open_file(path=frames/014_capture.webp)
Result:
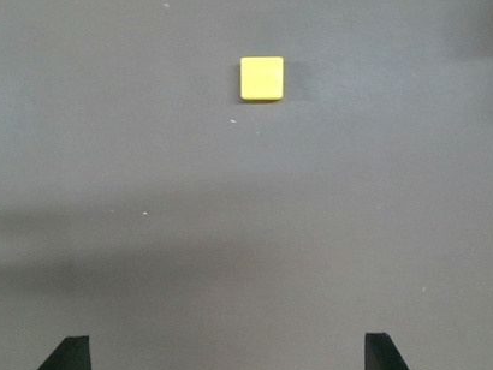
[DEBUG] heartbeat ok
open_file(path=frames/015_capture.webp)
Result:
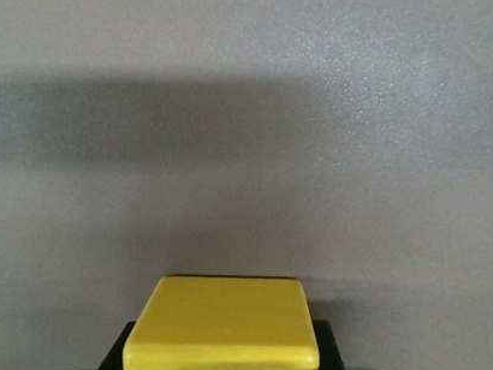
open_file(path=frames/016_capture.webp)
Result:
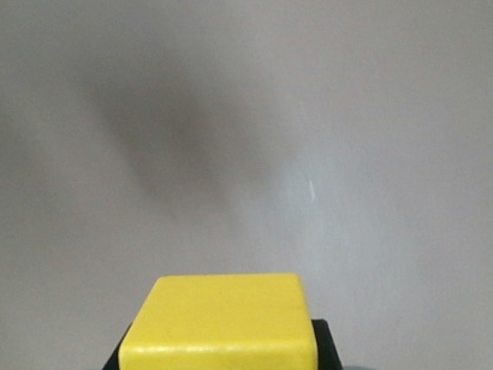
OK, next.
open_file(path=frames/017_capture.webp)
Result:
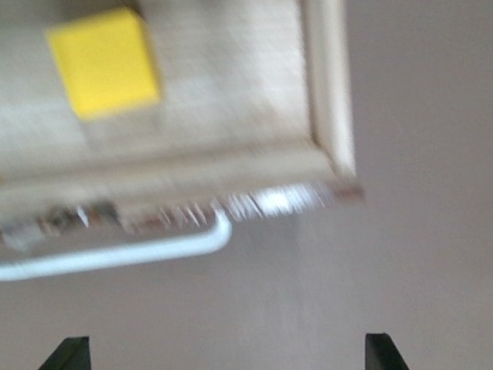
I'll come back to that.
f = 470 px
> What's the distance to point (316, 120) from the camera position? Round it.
about 31 cm
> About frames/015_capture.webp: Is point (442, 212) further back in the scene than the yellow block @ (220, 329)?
yes
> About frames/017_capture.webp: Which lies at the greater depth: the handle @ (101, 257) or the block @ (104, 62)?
the handle
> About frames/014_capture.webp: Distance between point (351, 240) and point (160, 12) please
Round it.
about 39 cm
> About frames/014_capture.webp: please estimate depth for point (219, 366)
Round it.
about 66 cm
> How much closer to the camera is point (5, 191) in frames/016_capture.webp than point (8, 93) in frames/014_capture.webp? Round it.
27 cm
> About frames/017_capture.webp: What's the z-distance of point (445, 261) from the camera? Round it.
about 48 cm
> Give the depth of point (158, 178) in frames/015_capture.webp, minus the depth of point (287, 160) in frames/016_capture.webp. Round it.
-20 cm
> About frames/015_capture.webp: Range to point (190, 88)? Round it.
about 15 cm
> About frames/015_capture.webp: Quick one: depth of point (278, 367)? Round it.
about 12 cm
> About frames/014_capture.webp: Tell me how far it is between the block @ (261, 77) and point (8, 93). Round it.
about 34 cm
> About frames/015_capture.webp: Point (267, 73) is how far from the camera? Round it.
about 15 cm
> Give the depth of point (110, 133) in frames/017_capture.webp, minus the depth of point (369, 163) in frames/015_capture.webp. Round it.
16 cm
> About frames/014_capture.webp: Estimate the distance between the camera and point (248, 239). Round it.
about 64 cm
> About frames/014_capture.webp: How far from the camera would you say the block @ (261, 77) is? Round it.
about 56 cm
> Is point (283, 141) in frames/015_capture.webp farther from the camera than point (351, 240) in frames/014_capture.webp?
no
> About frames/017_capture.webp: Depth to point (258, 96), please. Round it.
about 32 cm
